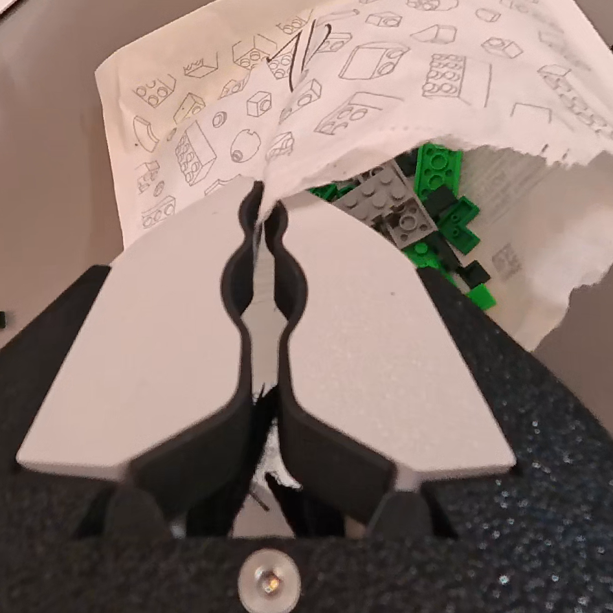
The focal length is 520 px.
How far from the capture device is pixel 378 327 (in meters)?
0.086

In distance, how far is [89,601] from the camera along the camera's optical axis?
0.052 meters

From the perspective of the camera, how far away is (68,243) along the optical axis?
0.790 ft

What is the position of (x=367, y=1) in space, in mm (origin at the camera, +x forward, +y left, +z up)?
(160, -20, 102)

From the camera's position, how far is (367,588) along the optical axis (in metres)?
0.055

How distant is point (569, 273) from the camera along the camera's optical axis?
15.9 centimetres

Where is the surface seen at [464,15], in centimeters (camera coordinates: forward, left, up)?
(14.3, -4.5, 8.6)

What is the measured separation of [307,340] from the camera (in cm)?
8.3

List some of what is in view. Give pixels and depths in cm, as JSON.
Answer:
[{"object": "white paper bag", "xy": [415, 70], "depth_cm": 13.0}]

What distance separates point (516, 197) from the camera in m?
0.173

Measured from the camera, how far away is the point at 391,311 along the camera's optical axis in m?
0.089
